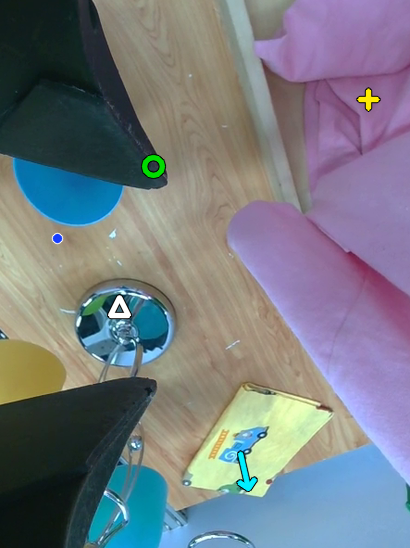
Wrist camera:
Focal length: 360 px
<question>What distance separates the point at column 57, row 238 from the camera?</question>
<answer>46.7 cm</answer>
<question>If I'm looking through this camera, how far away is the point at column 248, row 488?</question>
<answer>74.5 cm</answer>
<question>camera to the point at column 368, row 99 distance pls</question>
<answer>39.7 cm</answer>
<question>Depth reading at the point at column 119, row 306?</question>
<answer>50.0 cm</answer>
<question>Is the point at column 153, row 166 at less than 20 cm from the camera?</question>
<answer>yes</answer>
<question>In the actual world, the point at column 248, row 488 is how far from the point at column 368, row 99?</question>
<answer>73.3 cm</answer>
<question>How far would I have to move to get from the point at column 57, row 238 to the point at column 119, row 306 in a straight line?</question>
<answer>12.1 cm</answer>
